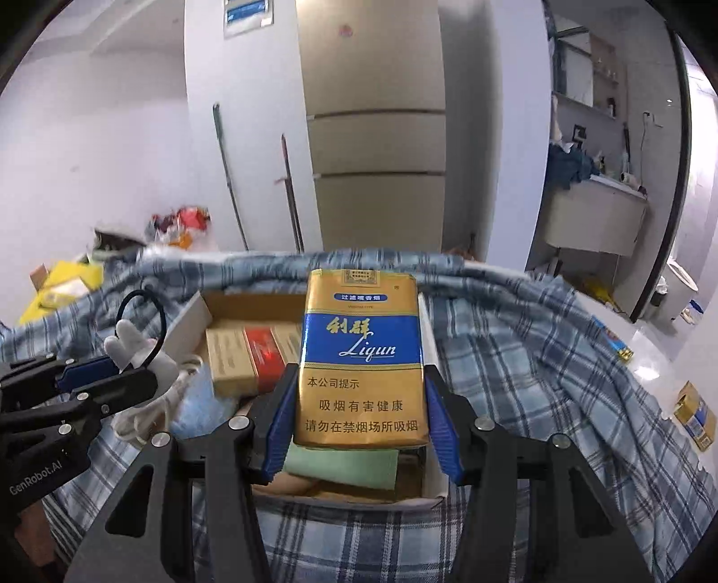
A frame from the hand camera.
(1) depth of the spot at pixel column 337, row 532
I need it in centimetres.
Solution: Around 12.8 centimetres.
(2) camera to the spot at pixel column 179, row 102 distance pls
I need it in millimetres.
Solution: I'd say 1993 millimetres.
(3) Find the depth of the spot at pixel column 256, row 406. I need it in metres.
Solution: Somewhere near 0.084 metres.
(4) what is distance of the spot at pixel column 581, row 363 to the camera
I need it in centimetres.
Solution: Estimated at 18.3 centimetres.
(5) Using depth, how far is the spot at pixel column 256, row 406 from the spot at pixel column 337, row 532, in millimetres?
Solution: Approximately 121 millimetres.
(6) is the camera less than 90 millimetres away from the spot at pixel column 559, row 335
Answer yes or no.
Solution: no
